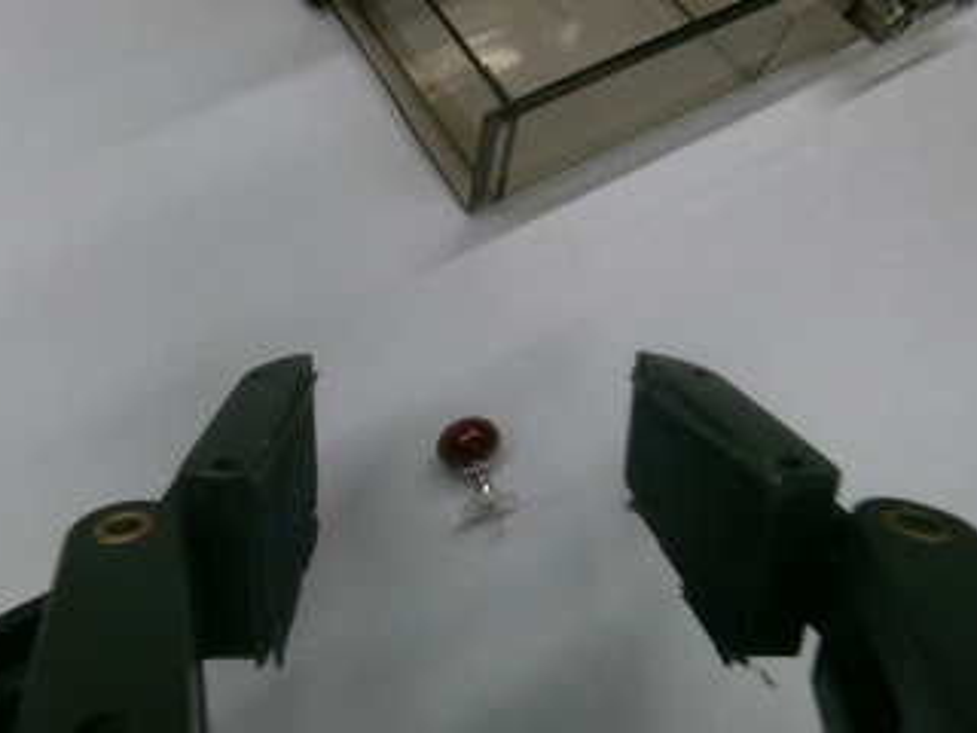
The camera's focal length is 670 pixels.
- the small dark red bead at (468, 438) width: 0.4 in
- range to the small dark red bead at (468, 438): 4.6 in
